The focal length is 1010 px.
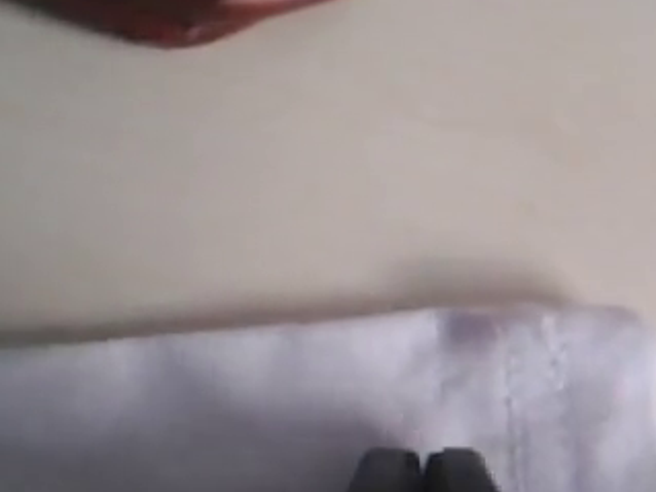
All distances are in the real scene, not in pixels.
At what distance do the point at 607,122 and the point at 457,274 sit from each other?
0.103 ft

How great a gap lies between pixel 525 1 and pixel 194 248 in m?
0.058

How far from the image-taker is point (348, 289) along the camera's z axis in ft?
0.433

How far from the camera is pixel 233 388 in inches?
4.85

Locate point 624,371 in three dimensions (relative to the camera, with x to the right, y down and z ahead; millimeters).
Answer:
(39, 17, 131)

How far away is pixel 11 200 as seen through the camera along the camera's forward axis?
0.129m

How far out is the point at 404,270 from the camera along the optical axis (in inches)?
5.25

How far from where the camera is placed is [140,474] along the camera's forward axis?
12.2cm

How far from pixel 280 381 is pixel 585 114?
57 mm

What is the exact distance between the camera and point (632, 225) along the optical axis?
5.44 inches

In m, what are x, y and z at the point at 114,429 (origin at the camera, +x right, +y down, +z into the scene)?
(-0.025, 0.022, 0.123)

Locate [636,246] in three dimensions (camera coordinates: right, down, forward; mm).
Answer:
(43, 0, 138)

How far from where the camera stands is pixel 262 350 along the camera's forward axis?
125 mm

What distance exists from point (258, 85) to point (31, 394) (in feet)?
0.157

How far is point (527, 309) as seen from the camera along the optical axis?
132 millimetres

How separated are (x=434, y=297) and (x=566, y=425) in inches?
0.93

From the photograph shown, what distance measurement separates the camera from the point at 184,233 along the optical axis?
131 mm
